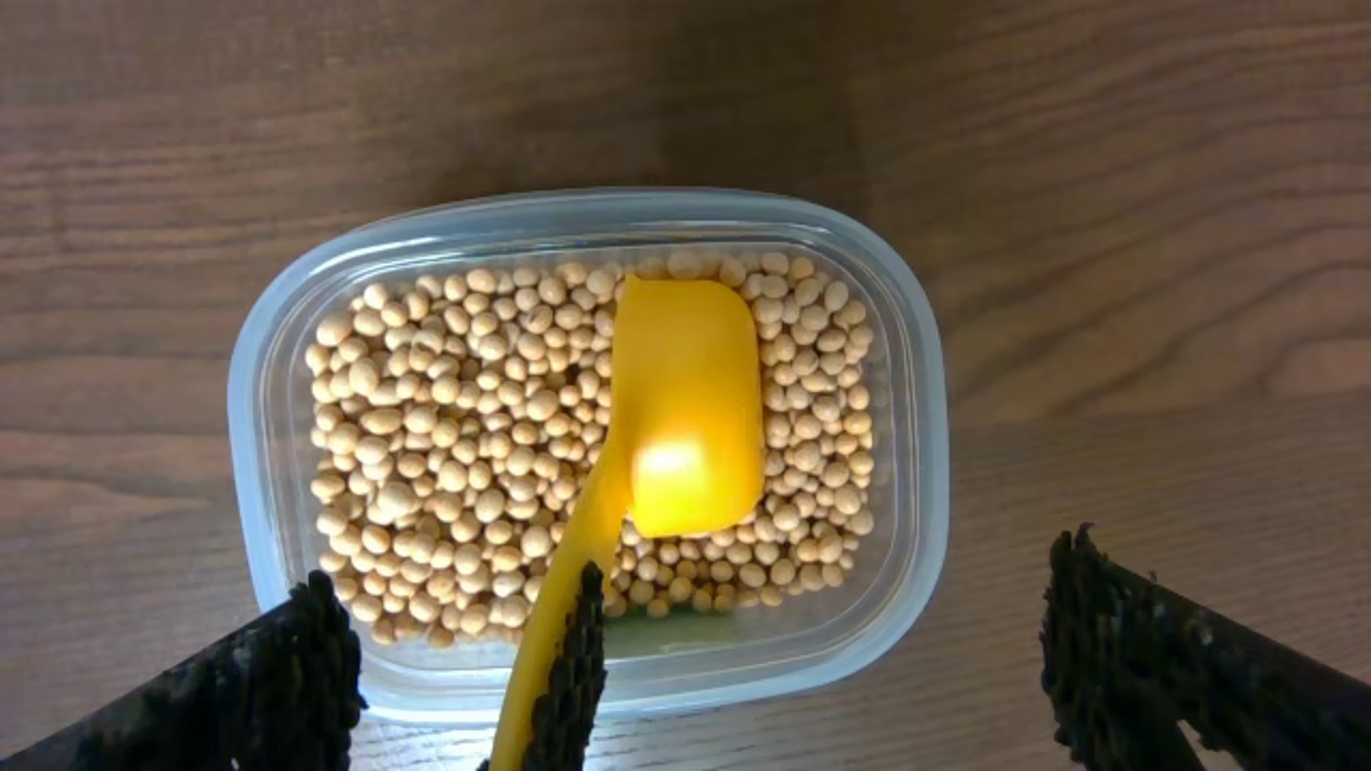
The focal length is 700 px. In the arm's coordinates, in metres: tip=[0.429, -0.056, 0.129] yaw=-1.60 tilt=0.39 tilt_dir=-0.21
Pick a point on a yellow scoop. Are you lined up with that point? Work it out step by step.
Yellow scoop: at (678, 467)
Where the gripper would land: (659, 524)
Gap right in the picture ≈ 0.005 m
Gap up in the picture ≈ 0.013 m
Picture right, in the arm's axes = (cos(yaw), sin(yaw)) = (cos(-1.60), sin(-1.60)) = (-0.029, -1.000)
Picture up, in the arm's axes = (-sin(yaw), cos(yaw)) = (1.000, -0.029)
Move = gap right × picture right + gap up × picture up = 0.005 × (-0.029, -1.000) + 0.013 × (1.000, -0.029) = (0.013, -0.005) m
New position = tip + move = (0.429, -0.056) + (0.013, -0.005) = (0.442, -0.061) m
Distance to move = √(0.013² + (-0.005)²) = 0.014 m
Lined up (within 0.02 m)? 0.014 < 0.02, so yes
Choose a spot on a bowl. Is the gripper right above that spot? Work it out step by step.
Bowl: at (692, 662)
Where the gripper would land: (659, 524)
Gap right in the picture ≈ 0.009 m
Gap up in the picture ≈ -0.036 m
Picture right, in the arm's axes = (cos(yaw), sin(yaw)) = (cos(-1.60), sin(-1.60)) = (-0.029, -1.000)
Picture up, in the arm's axes = (-sin(yaw), cos(yaw)) = (1.000, -0.029)
Move = gap right × picture right + gap up × picture up = 0.009 × (-0.029, -1.000) + (-0.036) × (1.000, -0.029) = (-0.036, -0.008) m
New position = tip + move = (0.429, -0.056) + (-0.036, -0.008) = (0.393, -0.064) m
Distance to move = √((-0.036)² + (-0.008)²) = 0.037 m
Lined up (within 0.02 m)? 0.037 ≥ 0.02, so no
